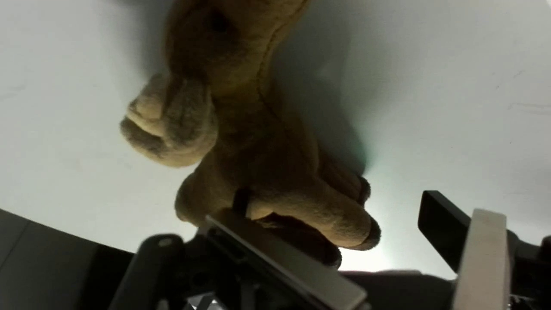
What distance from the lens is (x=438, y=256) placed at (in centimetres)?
32.1

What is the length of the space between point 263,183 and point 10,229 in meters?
0.693

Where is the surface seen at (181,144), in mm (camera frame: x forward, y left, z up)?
(137, 41, 6)

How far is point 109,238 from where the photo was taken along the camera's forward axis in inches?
11.27

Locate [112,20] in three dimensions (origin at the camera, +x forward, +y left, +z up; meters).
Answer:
(0.151, 0.079, 0.065)

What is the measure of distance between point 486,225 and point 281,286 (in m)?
0.080

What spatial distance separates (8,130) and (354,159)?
8.72 inches

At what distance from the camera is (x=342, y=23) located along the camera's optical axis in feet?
0.505

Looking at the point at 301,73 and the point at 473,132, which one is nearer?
the point at 301,73

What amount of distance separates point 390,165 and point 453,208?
0.287 feet

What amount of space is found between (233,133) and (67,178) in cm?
15.1

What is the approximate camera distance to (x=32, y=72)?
0.552ft

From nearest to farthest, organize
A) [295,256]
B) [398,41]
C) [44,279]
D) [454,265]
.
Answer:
[295,256] → [454,265] → [398,41] → [44,279]

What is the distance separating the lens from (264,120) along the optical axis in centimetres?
15.6

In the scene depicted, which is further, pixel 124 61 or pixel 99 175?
pixel 99 175

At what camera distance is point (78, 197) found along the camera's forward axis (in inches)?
9.59

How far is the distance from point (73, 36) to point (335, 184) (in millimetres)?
162

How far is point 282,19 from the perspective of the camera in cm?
12.5

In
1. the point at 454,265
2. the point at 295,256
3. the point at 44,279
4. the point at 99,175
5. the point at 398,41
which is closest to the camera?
the point at 295,256

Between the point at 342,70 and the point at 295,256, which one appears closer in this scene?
the point at 295,256

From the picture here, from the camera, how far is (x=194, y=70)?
132 mm

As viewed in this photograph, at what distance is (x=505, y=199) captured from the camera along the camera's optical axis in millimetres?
257

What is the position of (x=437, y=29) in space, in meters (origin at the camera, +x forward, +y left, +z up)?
(0.158, -0.080, 0.063)
